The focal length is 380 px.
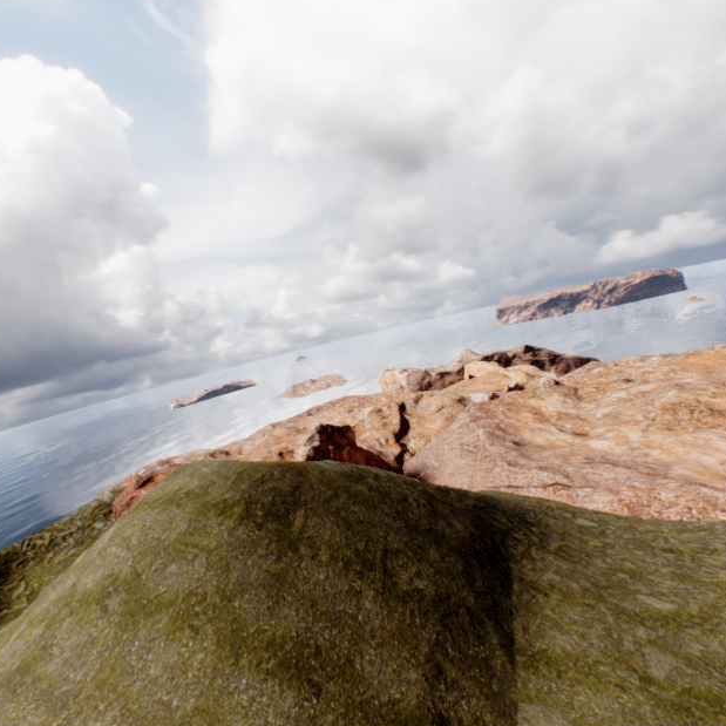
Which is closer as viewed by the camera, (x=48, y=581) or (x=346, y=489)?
(x=346, y=489)

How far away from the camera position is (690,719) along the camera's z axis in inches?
324

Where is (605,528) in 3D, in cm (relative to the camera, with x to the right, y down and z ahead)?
(1275, 881, 1988)

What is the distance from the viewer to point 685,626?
11111mm

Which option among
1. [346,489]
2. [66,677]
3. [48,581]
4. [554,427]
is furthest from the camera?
[554,427]

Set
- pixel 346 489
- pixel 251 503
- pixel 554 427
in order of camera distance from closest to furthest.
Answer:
pixel 251 503 → pixel 346 489 → pixel 554 427

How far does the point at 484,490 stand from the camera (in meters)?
30.9

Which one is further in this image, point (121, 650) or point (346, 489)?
point (346, 489)

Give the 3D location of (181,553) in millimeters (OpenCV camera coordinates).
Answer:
(-5242, 5544, 10773)

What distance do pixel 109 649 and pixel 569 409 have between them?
46.8 meters

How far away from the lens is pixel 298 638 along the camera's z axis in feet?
29.0

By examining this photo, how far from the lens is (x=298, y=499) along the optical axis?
509 inches

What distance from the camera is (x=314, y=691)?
788cm

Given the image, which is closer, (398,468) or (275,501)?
(275,501)

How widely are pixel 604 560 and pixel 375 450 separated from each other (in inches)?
1235

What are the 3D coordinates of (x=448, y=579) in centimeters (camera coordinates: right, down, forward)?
(260, 665, 1143)

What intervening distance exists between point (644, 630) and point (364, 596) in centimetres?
824

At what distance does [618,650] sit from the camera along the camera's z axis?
10.1m

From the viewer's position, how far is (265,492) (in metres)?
12.9

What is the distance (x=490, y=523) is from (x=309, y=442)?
16526 millimetres

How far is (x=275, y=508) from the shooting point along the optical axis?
12297 millimetres

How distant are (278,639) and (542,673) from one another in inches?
255

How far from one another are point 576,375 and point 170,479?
210 ft
